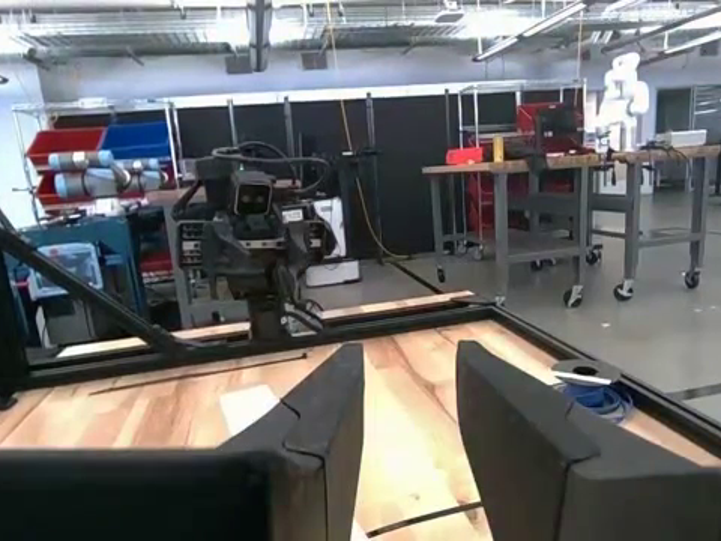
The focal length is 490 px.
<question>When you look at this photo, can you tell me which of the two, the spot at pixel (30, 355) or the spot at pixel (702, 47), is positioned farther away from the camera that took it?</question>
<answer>the spot at pixel (702, 47)</answer>
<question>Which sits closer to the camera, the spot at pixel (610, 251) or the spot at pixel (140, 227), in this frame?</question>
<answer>the spot at pixel (140, 227)</answer>
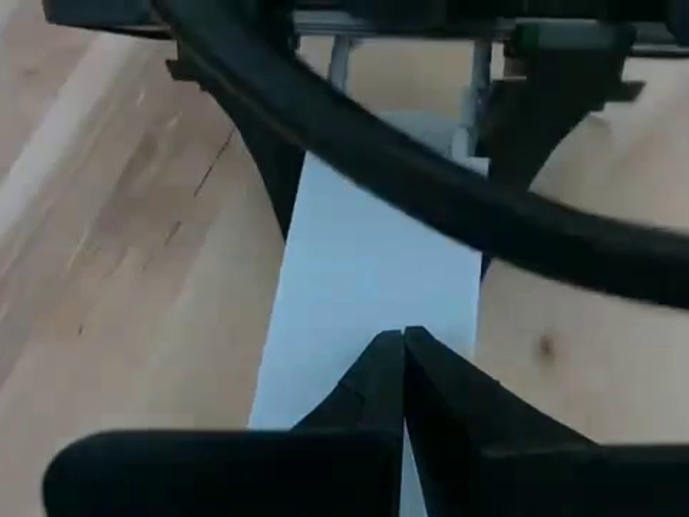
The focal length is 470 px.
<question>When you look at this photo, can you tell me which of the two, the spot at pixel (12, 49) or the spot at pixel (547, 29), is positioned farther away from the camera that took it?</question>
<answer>the spot at pixel (12, 49)</answer>
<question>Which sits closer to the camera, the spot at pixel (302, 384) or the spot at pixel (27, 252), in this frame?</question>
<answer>the spot at pixel (302, 384)</answer>
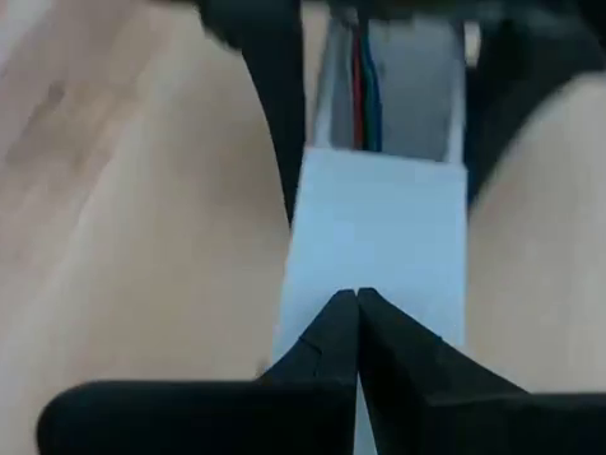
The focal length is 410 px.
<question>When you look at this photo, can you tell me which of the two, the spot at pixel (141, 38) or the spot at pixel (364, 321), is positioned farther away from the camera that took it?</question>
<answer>the spot at pixel (141, 38)</answer>
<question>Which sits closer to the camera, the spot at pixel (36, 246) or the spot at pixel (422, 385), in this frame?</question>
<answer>the spot at pixel (422, 385)</answer>
